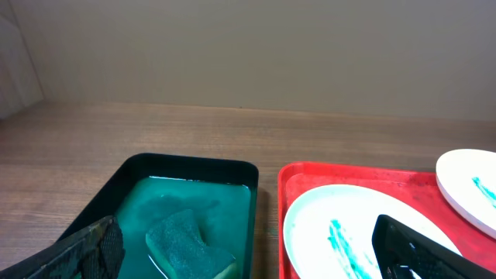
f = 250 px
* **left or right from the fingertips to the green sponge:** left
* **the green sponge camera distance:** 236 mm
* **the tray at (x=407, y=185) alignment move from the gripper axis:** right: 245 mm and down: 160 mm
